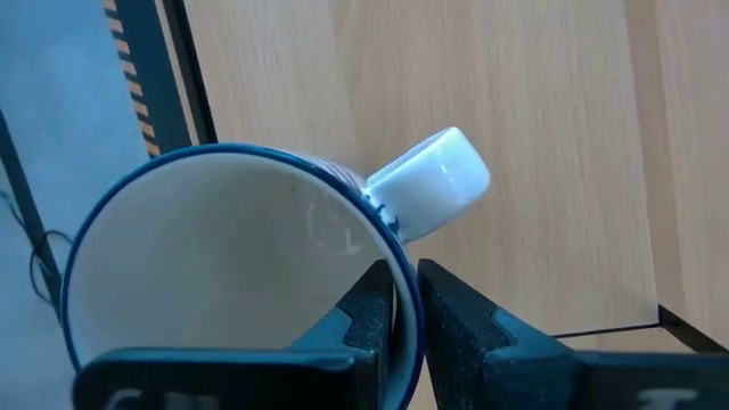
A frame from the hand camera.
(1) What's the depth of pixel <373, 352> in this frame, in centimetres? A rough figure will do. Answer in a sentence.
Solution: Relative to the camera, pixel <373, 352> sits at a depth of 6cm.
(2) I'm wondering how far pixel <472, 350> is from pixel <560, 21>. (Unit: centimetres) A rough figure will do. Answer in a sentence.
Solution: Pixel <560, 21> and pixel <472, 350> are 16cm apart.
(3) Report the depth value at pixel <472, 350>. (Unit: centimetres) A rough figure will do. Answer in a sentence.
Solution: The estimated depth of pixel <472, 350> from the camera is 6cm.
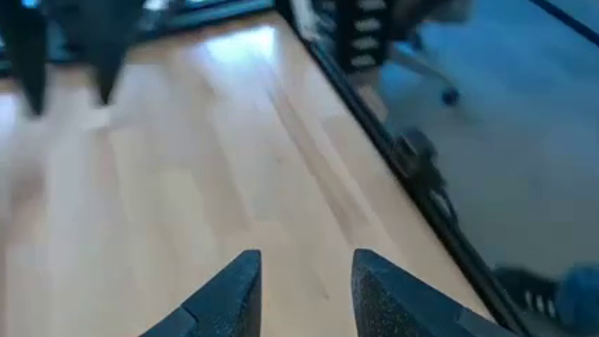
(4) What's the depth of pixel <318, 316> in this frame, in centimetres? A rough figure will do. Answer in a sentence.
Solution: Relative to the camera, pixel <318, 316> sits at a depth of 46cm.
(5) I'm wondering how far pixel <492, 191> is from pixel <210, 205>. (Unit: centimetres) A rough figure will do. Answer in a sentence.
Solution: Pixel <210, 205> and pixel <492, 191> are 138cm apart.
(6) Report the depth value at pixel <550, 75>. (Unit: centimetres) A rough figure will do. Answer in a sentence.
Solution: The estimated depth of pixel <550, 75> from the camera is 211cm.
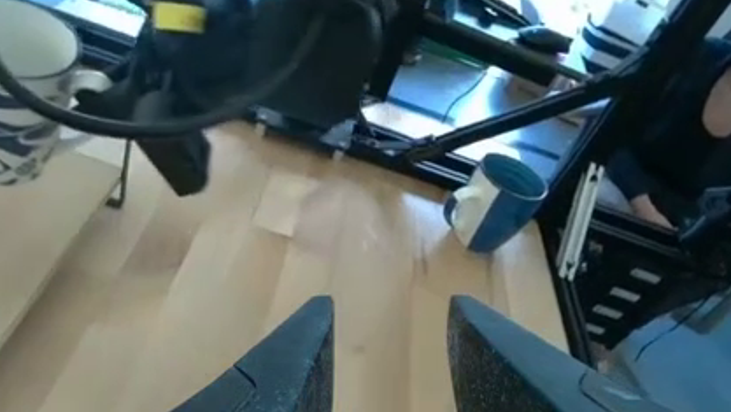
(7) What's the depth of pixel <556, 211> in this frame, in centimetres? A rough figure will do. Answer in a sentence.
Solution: Relative to the camera, pixel <556, 211> sits at a depth of 79cm.
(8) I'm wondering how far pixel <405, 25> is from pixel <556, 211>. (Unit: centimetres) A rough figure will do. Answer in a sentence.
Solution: Pixel <556, 211> and pixel <405, 25> are 56cm apart.
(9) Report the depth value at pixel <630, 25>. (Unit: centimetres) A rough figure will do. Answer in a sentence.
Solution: The estimated depth of pixel <630, 25> from the camera is 310cm.
